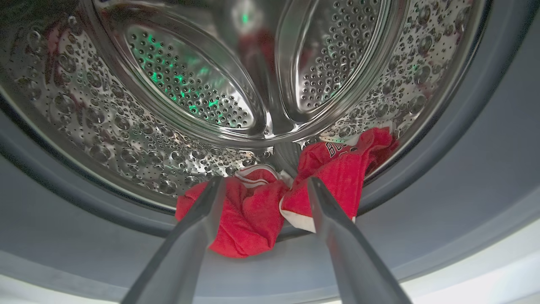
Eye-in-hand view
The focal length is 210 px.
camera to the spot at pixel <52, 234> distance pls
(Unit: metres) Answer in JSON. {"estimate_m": 0.125}
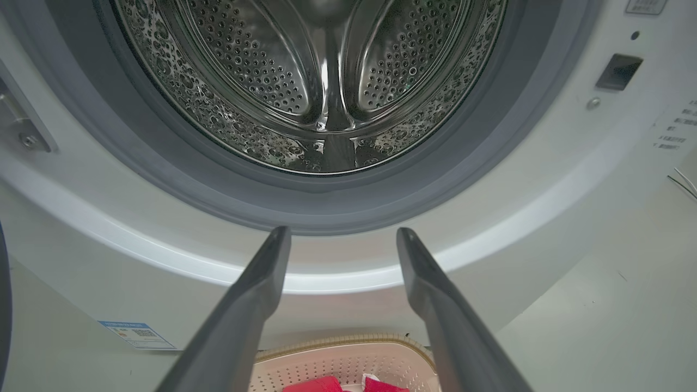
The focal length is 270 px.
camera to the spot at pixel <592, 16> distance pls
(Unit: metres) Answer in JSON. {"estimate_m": 0.136}
